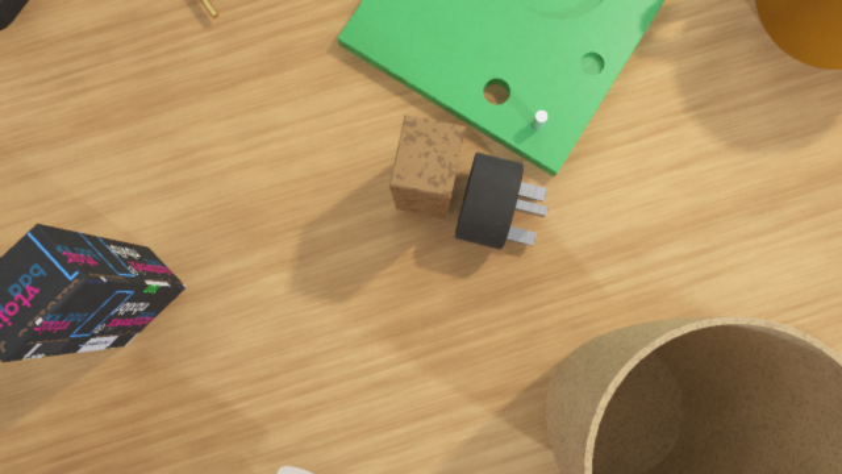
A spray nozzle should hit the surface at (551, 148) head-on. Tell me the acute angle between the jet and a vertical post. About 0°
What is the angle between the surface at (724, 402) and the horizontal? About 82°
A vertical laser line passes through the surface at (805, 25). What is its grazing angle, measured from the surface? About 0°
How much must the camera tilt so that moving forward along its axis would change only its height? About 6°
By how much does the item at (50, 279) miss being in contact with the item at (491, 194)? About 13 centimetres
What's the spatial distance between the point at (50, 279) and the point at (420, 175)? About 14 centimetres
